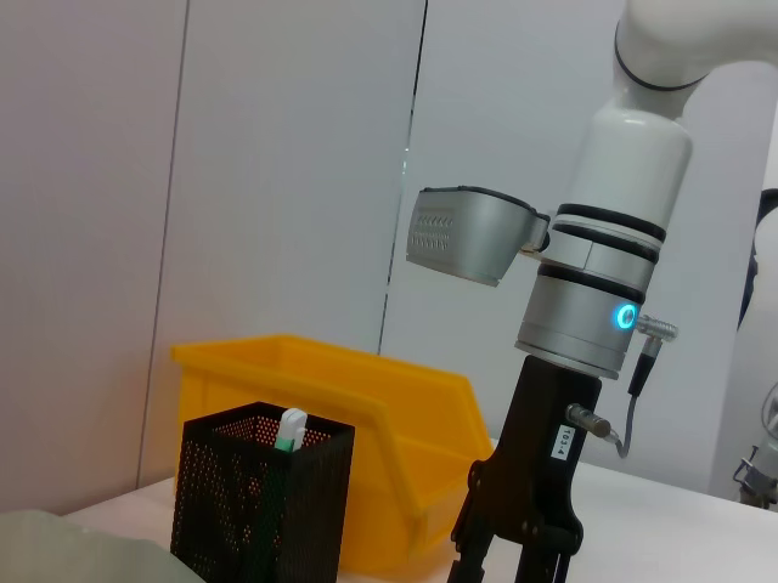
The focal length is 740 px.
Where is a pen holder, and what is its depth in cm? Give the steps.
Pixel: (260, 509)
Edges: (176, 485), (344, 506)
Size in pixels = √((344 - 176)² + (506 - 485)²) = 169 px
Actual size ≈ 9.7 cm
Distance = focal length · actual size / size in pixels = 740 · 9.7 / 169 = 42.5 cm
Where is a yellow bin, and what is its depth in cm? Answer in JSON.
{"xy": [415, 415], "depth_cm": 60.0}
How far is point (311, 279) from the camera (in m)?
0.79
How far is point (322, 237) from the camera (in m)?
0.79
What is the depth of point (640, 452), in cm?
84.7
